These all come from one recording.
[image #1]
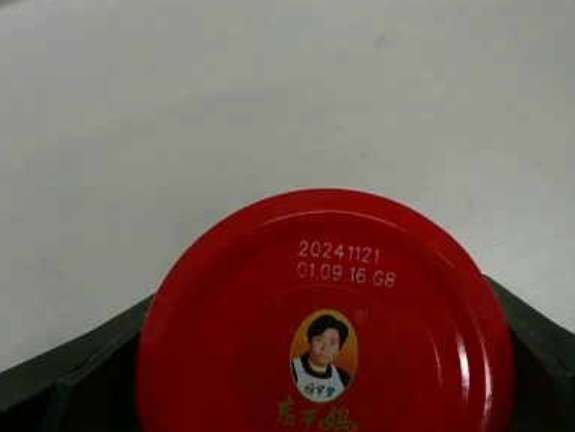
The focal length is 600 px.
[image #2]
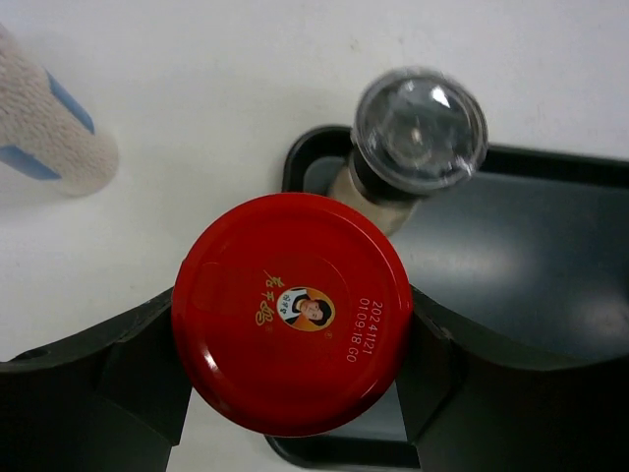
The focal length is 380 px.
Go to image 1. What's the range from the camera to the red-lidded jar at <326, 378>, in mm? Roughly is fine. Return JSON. {"result_mm": 98}
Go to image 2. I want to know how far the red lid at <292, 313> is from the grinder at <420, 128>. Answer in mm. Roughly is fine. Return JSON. {"result_mm": 114}
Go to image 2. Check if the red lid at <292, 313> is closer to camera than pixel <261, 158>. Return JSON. {"result": true}
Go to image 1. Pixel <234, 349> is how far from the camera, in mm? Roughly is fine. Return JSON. {"result_mm": 101}
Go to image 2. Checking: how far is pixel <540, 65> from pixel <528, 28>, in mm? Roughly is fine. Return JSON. {"result_mm": 39}
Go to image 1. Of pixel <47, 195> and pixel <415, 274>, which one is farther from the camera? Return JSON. {"result": "pixel <47, 195>"}
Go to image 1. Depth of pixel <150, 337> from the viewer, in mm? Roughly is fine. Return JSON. {"result_mm": 103}
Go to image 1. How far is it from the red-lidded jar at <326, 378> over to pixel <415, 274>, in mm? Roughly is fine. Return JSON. {"result_mm": 23}
